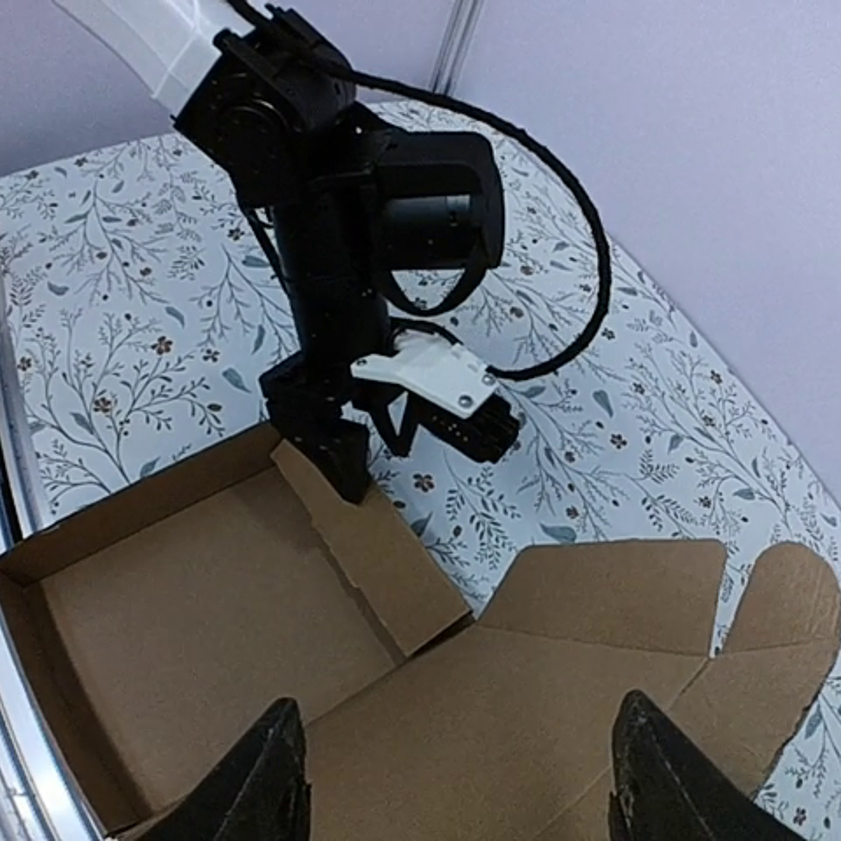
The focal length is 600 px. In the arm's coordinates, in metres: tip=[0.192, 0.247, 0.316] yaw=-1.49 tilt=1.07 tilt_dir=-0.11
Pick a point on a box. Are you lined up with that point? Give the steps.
Box: pixel (225, 587)
Going straight down, the gripper lands at: (305, 763)
Error right in the image ≈ -0.063 m
Error up in the image ≈ 0.115 m
Image right, in the arm's axes = (cos(yaw), sin(yaw)) = (cos(-1.49), sin(-1.49)) = (0.081, -0.997)
Image up, in the arm's axes = (-sin(yaw), cos(yaw)) = (0.997, 0.081)
Move = error right × image right + error up × image up = -0.063 × (0.081, -0.997) + 0.115 × (0.997, 0.081) = (0.110, 0.072) m
New position = tip + move = (0.192, 0.247) + (0.110, 0.072) = (0.302, 0.319) m
Distance to move = √(0.110² + 0.072²) = 0.131 m
Lined up (within 0.02 m)? 0.131 ≥ 0.02, so no
